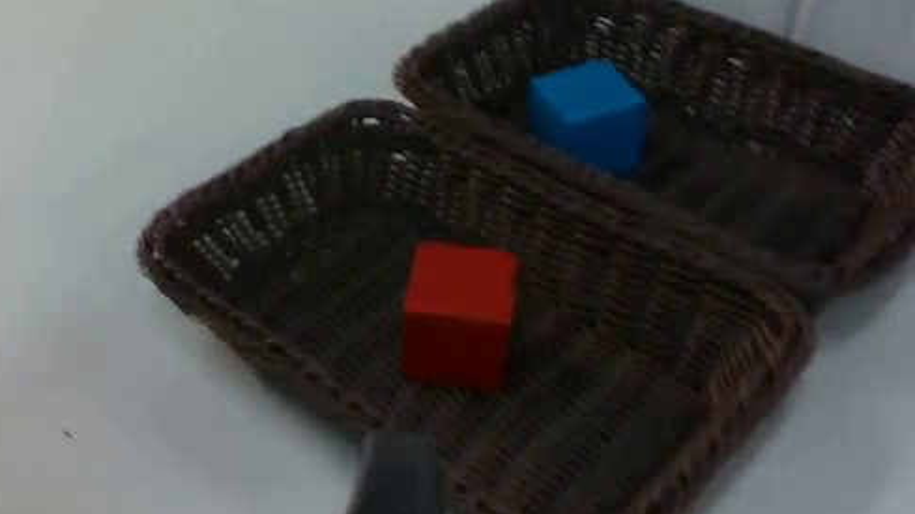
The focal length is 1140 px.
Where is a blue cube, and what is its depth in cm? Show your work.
Pixel: (588, 111)
Edges: (532, 79), (644, 135)
Size in pixels = √((644 − 532)² + (135 − 79)²) = 125 px
Physical size ≈ 7.1 cm
Distance from the camera = focal length × physical size ÷ size in pixels = 1140 × 7.1 ÷ 125 = 64.8 cm
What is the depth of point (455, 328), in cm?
53.1
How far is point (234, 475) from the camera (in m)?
0.537
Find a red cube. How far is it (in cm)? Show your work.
Pixel: (459, 307)
Edges: (449, 383), (469, 246)
Size in pixels = √((469 − 449)² + (383 − 246)²) = 138 px
Physical size ≈ 6.7 cm
Distance from the camera = focal length × physical size ÷ size in pixels = 1140 × 6.7 ÷ 138 = 55.3 cm
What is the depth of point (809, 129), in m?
0.678
